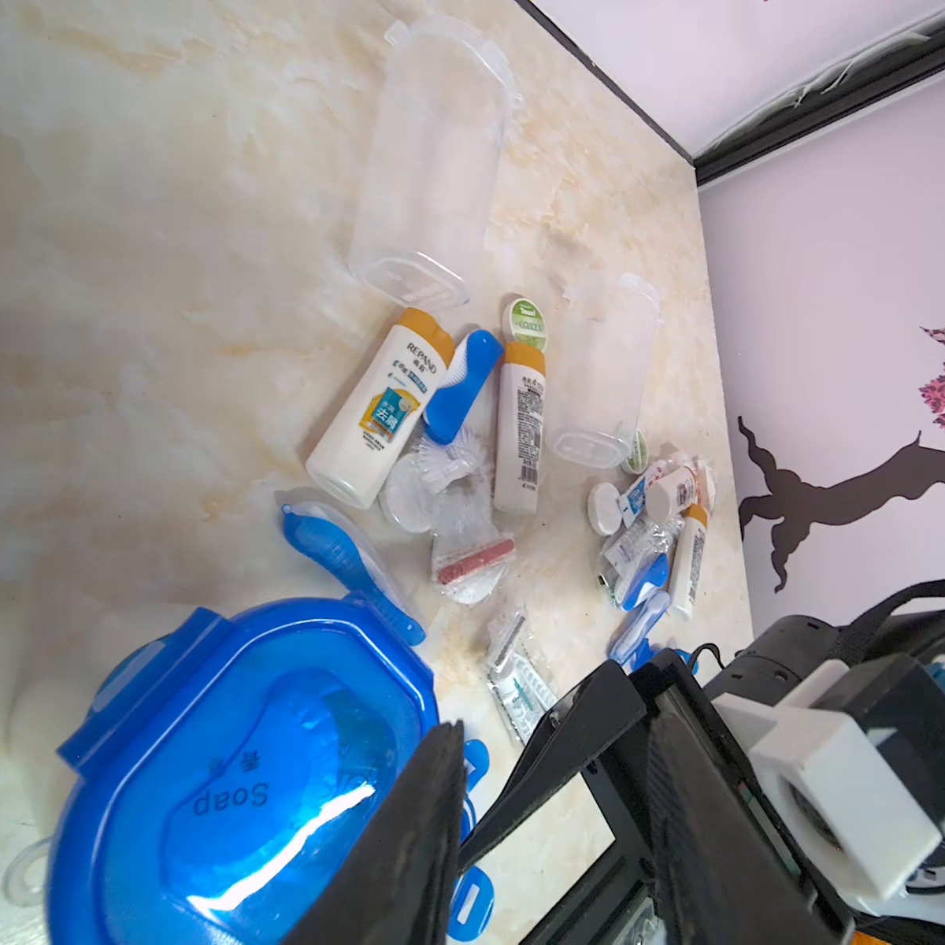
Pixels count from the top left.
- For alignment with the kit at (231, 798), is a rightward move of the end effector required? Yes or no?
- No
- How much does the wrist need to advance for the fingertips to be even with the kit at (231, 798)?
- Approx. 1 cm
